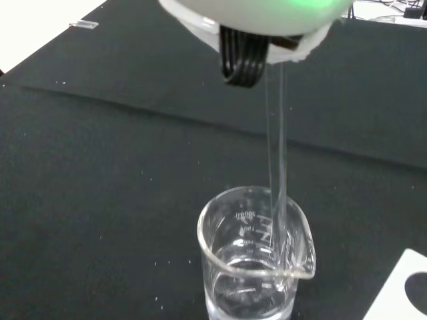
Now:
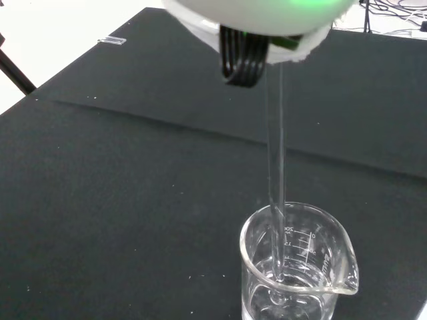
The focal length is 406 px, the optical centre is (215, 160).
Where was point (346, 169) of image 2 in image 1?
[317, 153]
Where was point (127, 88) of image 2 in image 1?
[98, 73]
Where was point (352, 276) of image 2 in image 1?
[309, 260]
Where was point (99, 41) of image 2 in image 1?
[71, 25]
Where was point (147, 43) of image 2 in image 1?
[120, 26]
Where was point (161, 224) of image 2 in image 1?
[127, 211]
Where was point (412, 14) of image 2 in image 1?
[395, 0]
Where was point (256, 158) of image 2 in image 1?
[227, 143]
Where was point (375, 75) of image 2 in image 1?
[350, 59]
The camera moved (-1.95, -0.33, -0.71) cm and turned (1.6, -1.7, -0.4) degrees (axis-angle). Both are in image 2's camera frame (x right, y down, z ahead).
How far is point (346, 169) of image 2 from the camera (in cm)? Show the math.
Match in image 1: (317, 153)
Lens distortion: small
With the camera's turn undone = (317, 153) rotated by (-1.6, 1.7, 0.4) degrees = (330, 165)
Parallax in x = 330 - 346 = -16 px
Pixels from centre = 330 - 215 = 115 px
Depth = (focal length * move right - pixels from centre * move ahead) / parallax = (406 * (-1.95) - 115 * (-0.71)) / (-16) = (-791.7 - (-81.65)) / (-16) = -710.05 / (-16) = 44.4 cm
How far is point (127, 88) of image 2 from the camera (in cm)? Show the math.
Match in image 1: (98, 73)
Lens distortion: small
With the camera's turn undone = (98, 73) rotated by (-1.6, 1.7, 0.4) degrees = (112, 85)
Parallax in x = 112 - 127 = -15 px
Pixels from centre = 112 - 215 = -103 px
Depth = (focal length * move right - pixels from centre * move ahead) / parallax = (406 * (-1.95) - (-103) * (-0.71)) / (-15) = (-791.7 - 73.13) / (-15) = -864.83 / (-15) = 57.7 cm
